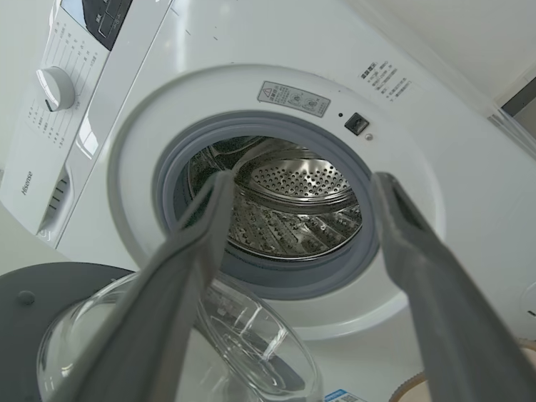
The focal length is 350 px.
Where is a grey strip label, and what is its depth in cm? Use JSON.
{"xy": [277, 93], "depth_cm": 42.1}
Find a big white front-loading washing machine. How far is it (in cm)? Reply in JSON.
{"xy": [227, 71], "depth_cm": 40.9}
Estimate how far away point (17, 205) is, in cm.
56.3
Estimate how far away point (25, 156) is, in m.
0.52
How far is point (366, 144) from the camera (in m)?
0.44
